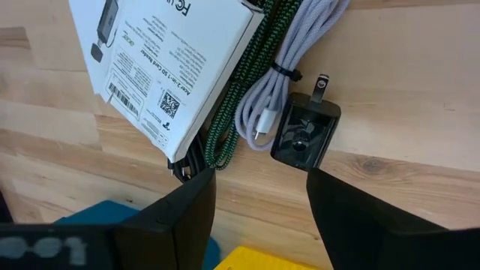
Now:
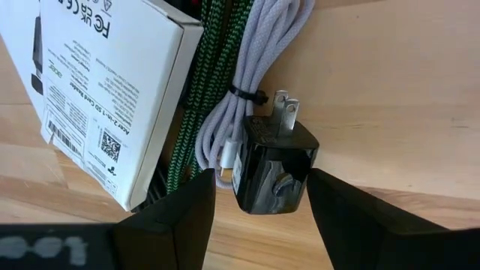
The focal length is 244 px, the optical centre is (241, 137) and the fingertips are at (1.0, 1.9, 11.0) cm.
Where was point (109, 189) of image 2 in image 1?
[159, 142]
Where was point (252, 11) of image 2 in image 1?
[302, 5]
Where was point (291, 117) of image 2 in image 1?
[320, 92]
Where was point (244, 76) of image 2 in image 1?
[286, 56]
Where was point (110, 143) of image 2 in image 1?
[170, 102]
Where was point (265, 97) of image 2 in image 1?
[300, 76]
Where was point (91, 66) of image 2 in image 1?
[165, 37]
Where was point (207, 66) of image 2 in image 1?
[255, 47]
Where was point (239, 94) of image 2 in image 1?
[280, 71]
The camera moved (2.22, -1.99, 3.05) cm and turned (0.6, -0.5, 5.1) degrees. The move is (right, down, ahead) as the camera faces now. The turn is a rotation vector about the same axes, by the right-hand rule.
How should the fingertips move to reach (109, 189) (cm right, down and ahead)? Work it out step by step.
In image 1: (159, 142)
Lens distortion: small
Corrected for the turn = (159, 142) rotated by (-0.6, 0.5, -5.1) degrees = (162, 152)
Parallax in x = 162 - 109 = 53 px
Pixels from centre = 162 - 241 = -79 px
Depth = (focal length * move right - pixels from centre * move ahead) / parallax = (244 * 2.22 - (-79) * 3.05) / 53 = (541.68 - (-240.95)) / 53 = 782.63 / 53 = 14.8 cm
Right of the camera = (x - centre x) * depth / focal length = (109 - 241) * 14.8 / 244 = -8.0 cm
Down from the camera = (y - centre y) * depth / focal length = (189 - 137) * 14.8 / 244 = 3.2 cm
From the fingertips = (right, down, depth) - fingertips = (-8.0, 3.2, 14.8) - (1.0, 1.9, 11.0) = (-9.0, 1.3, 3.8) cm
Between the fingers? no
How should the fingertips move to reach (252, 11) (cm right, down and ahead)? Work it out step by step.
In image 1: (302, 5)
Lens distortion: small
Corrected for the turn = (302, 5) rotated by (-0.6, 0.5, -5.1) degrees = (292, 3)
Parallax in x = 292 - 252 = 40 px
Pixels from centre = 292 - 241 = 51 px
Depth = (focal length * move right - pixels from centre * move ahead) / parallax = (244 * 2.22 - 51 * 3.05) / 40 = (541.68 - 155.55) / 40 = 386.13 / 40 = 9.7 cm
Right of the camera = (x - centre x) * depth / focal length = (252 - 241) * 9.7 / 244 = 0.4 cm
Down from the camera = (y - centre y) * depth / focal length = (11 - 137) * 9.7 / 244 = -5.0 cm
From the fingertips = (right, down, depth) - fingertips = (0.4, -5.0, 9.7) - (1.0, 1.9, 11.0) = (-0.6, -6.9, -1.3) cm
Between the fingers? no
